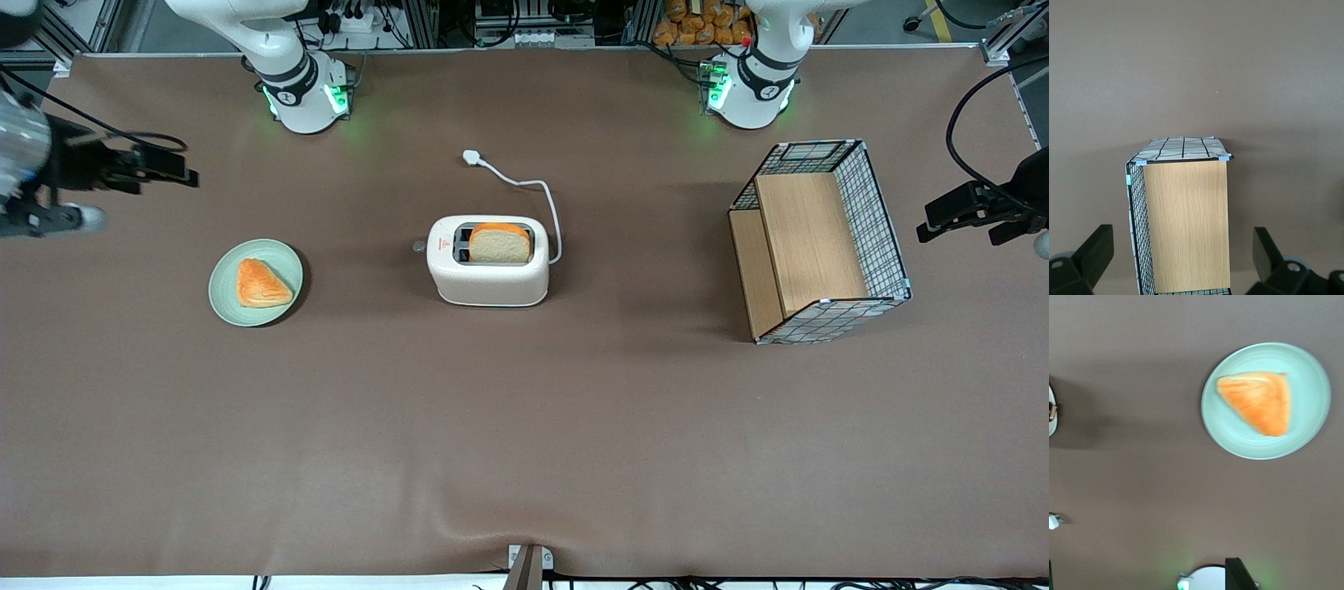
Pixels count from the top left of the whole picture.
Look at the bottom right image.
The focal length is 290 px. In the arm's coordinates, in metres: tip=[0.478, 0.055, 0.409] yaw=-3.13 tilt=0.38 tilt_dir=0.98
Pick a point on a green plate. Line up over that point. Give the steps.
Green plate: pixel (1217, 428)
Going straight down, the gripper lands at: (1204, 390)
Gap right in the image ≈ 0.026 m
Gap up in the image ≈ -0.067 m
Image right, in the arm's axes = (cos(yaw), sin(yaw)) = (cos(-3.13), sin(-3.13)) = (-1.000, -0.012)
Image up, in the arm's axes = (-sin(yaw), cos(yaw)) = (0.012, -1.000)
Move = gap right × image right + gap up × image up = 0.026 × (-1.000, -0.012) + (-0.067) × (0.012, -1.000) = (-0.027, 0.067) m
Goal = tip + move = (0.478, 0.055) + (-0.027, 0.067) = (0.451, 0.122) m
Distance to move = √((-0.027)² + 0.067²) = 0.072 m
Lined up already (within 0.02 m)? 0.072 ≥ 0.02, so no
